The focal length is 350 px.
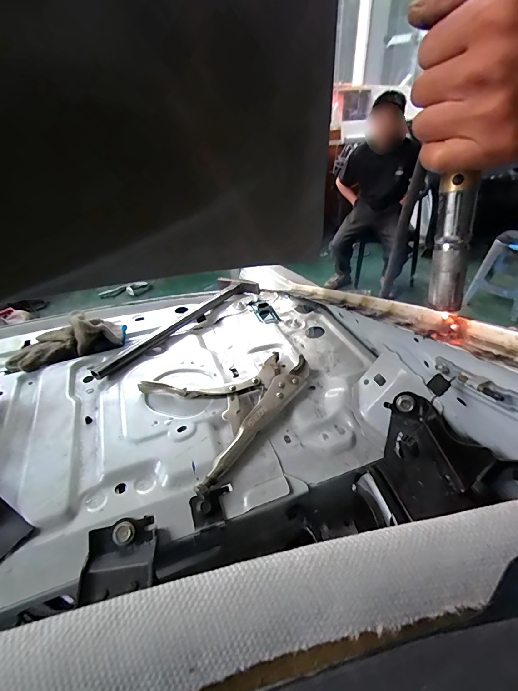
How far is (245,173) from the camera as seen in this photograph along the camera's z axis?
42.5 centimetres

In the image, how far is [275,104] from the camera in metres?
0.390

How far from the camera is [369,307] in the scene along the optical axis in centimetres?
39.6

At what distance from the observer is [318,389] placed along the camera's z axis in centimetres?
44.6

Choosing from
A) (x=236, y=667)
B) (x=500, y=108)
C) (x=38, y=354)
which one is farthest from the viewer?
(x=38, y=354)

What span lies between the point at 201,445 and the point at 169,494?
5.9cm

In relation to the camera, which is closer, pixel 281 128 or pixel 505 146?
pixel 505 146

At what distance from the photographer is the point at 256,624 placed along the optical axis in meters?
0.079

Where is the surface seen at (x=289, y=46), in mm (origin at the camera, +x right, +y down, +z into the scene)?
(32, -315, 363)

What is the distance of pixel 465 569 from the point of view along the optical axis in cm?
8.8

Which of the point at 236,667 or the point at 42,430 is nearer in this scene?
the point at 236,667

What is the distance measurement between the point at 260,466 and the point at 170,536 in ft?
0.360

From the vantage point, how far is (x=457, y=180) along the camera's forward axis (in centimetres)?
23.0

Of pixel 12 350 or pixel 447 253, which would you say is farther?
pixel 12 350

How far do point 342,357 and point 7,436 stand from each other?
43.9cm

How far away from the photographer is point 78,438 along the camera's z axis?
40.6 centimetres

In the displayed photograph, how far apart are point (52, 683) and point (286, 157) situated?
1.572 feet

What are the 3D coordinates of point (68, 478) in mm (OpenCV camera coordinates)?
(-201, 140, 364)

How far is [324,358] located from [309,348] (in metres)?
0.027

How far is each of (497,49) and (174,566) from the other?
46.7 cm

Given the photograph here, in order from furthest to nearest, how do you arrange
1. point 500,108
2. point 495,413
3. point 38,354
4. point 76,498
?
point 38,354
point 76,498
point 495,413
point 500,108

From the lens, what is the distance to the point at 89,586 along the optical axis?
0.289m

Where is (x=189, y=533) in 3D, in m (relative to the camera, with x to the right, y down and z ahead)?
(-0.067, 0.181, 0.333)
